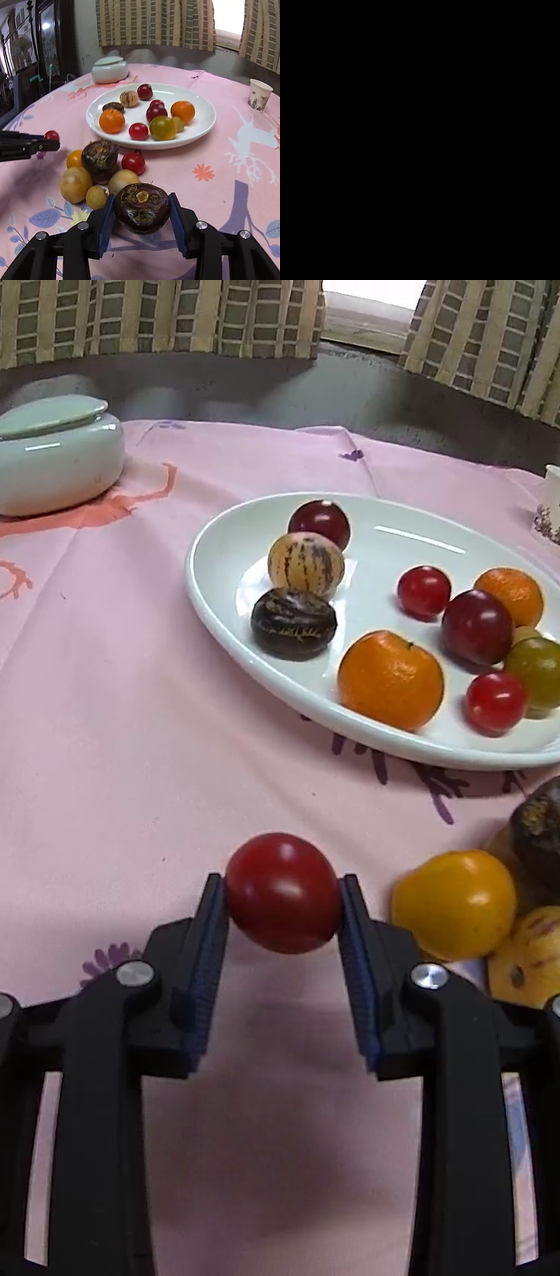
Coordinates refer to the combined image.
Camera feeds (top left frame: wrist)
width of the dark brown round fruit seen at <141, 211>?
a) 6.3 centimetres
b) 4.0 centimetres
b
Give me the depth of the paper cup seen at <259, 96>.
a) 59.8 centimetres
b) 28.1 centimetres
b
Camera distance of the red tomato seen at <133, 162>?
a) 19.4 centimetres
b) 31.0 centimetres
a
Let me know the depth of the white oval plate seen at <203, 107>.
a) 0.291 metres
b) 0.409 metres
a
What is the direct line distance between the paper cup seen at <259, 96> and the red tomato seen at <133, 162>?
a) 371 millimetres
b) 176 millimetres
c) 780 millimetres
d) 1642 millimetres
a
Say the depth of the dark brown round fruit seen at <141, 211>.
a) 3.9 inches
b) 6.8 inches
a
